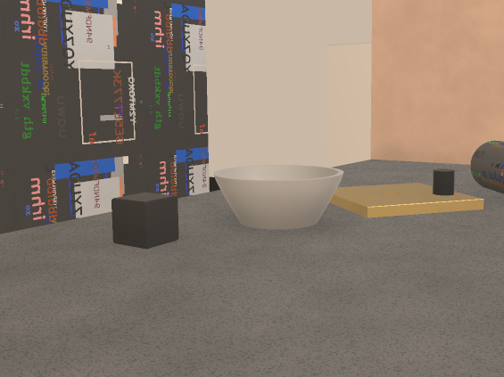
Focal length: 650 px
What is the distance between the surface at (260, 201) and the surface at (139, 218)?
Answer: 96 millimetres.
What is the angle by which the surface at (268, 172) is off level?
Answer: 67 degrees.
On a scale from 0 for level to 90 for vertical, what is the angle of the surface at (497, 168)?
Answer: 80 degrees.
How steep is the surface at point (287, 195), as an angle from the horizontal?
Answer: 64 degrees.
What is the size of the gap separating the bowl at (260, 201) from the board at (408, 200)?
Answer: 33 millimetres.
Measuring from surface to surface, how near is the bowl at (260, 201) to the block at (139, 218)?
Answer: 47 millimetres.
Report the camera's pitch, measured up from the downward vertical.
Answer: 81 degrees.
